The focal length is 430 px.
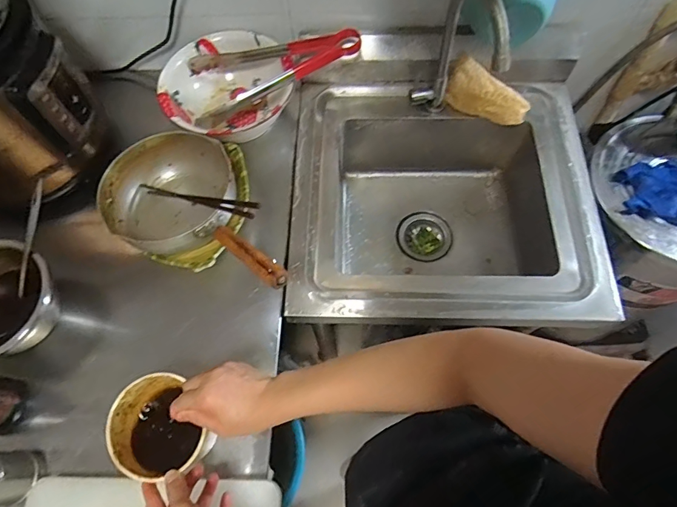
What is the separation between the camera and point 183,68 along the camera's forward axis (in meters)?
0.74

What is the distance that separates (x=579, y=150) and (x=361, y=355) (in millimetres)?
574

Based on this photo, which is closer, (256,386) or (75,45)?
(256,386)

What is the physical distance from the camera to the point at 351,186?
3.074 ft

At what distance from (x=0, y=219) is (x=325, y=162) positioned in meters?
0.54

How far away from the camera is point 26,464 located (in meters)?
0.55

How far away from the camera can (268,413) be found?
1.430ft

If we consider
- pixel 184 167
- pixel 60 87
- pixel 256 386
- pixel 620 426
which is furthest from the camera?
pixel 184 167

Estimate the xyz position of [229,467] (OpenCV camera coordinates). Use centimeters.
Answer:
(-14.5, 28.3, 56.8)

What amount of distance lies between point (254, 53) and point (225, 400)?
1.970 feet

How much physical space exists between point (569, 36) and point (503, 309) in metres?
0.48

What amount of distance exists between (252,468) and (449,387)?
1.044ft

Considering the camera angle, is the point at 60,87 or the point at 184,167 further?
the point at 184,167

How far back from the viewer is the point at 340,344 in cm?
126.4

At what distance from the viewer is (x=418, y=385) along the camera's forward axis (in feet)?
1.28

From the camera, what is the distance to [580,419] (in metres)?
0.26

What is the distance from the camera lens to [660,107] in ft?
2.59

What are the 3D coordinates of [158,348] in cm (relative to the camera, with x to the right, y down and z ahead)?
(-30.0, 15.8, 71.7)

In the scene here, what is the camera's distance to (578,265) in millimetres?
662

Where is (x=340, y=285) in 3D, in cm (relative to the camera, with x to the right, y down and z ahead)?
(0.3, 5.0, 66.1)

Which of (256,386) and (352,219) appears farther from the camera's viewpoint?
(352,219)

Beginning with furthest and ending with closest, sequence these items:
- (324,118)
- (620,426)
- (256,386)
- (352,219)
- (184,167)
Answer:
(352,219), (324,118), (184,167), (256,386), (620,426)

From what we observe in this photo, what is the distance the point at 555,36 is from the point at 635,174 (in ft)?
0.92
